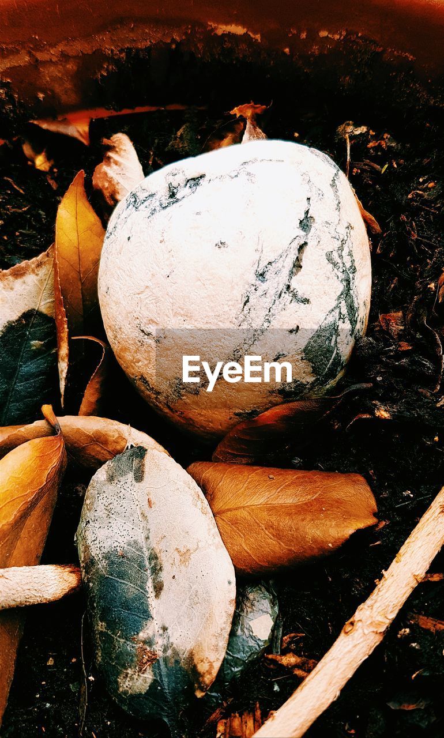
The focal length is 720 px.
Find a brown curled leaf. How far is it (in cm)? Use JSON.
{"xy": [76, 268], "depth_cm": 20.9}
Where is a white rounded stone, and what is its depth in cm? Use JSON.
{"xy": [236, 277], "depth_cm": 17.2}
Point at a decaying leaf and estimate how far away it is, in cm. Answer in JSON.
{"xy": [155, 584], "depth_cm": 16.6}
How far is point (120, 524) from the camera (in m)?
0.17
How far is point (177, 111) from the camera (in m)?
0.26
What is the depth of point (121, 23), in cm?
23.8
